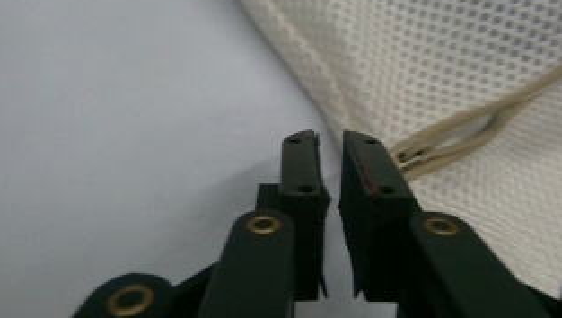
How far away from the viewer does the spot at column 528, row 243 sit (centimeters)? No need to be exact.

12 centimeters

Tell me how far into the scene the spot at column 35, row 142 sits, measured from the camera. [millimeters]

123 millimeters

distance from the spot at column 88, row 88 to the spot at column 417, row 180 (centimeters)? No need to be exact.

11 centimeters

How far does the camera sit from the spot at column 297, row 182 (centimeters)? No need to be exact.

8 centimeters

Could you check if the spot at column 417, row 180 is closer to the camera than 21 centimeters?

yes

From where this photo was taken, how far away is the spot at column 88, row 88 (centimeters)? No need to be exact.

14 centimeters

